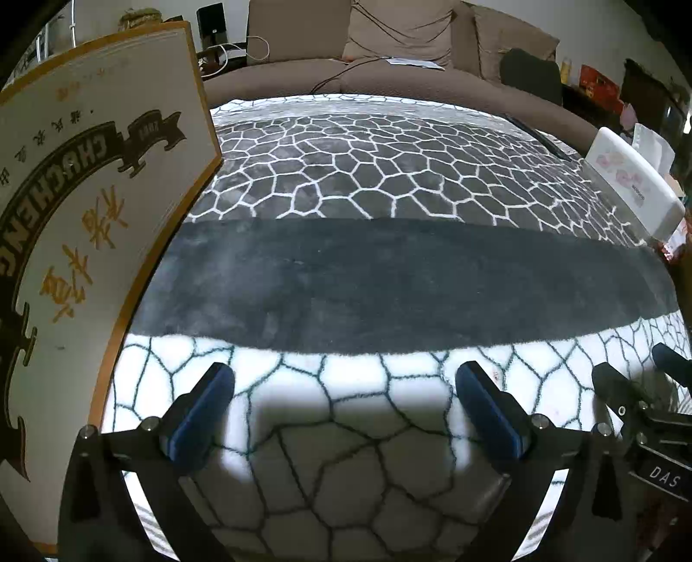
**Question:** Is it the spot at pixel column 295, row 176 or the spot at pixel column 254, row 360 that's farther from the camera?
Options: the spot at pixel column 254, row 360 | the spot at pixel column 295, row 176
**Answer:** the spot at pixel column 295, row 176

**Question:** The spot at pixel column 180, row 306 from the spot at pixel column 446, row 295, distance?
Options: 21 cm | 31 cm | 15 cm | 10 cm
**Answer:** 15 cm

**Question:** What's the distance from my viewpoint to the spot at pixel column 446, row 428?
Options: 6 cm | 2 cm | 9 cm | 4 cm
**Answer:** 9 cm

**Question:** Please determine how far apart the spot at pixel column 295, row 176 and the spot at pixel column 501, row 254 are.
Options: 17 cm | 8 cm
**Answer:** 17 cm

**Question:** Find the depth of the spot at pixel column 142, row 356.
Options: 20 cm | 11 cm
**Answer:** 11 cm

**Question:** Is the spot at pixel column 180, row 306 more distant from the camera than 9 cm?
Options: Yes | No
**Answer:** Yes

